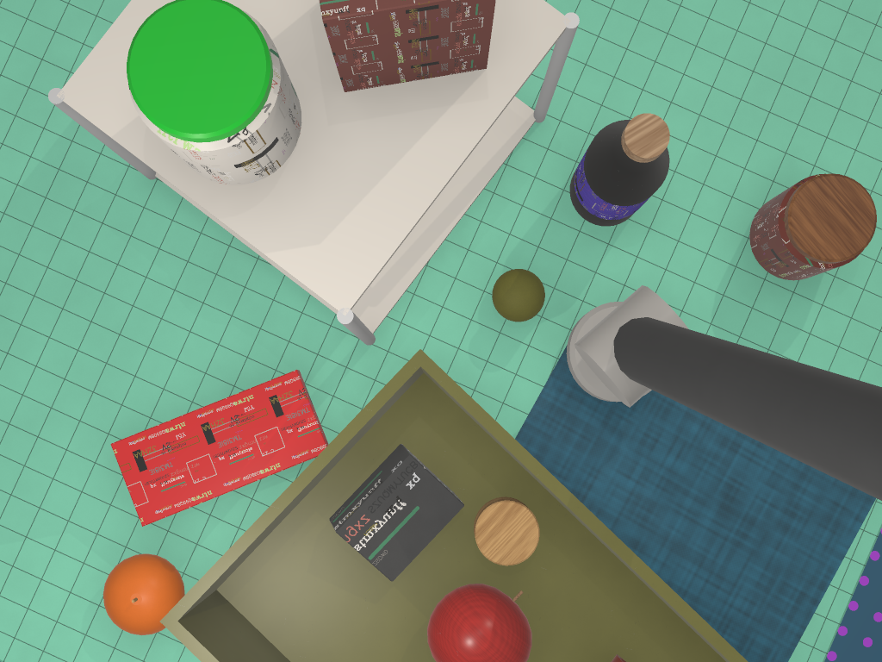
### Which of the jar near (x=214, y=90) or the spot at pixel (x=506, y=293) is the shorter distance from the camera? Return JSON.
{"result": "jar near (x=214, y=90)"}

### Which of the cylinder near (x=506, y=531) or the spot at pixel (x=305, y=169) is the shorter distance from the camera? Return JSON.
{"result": "spot at pixel (x=305, y=169)"}

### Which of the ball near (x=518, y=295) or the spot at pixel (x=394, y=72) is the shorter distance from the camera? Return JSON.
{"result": "spot at pixel (x=394, y=72)"}

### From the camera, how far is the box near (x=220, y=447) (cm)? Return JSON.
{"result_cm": 112.0}

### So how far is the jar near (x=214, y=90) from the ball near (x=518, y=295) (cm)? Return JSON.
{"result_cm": 43.0}

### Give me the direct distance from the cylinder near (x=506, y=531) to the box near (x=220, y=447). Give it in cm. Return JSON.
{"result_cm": 23.8}

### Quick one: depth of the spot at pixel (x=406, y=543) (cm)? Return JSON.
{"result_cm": 109.7}

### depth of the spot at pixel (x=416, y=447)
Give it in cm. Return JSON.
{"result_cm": 113.7}

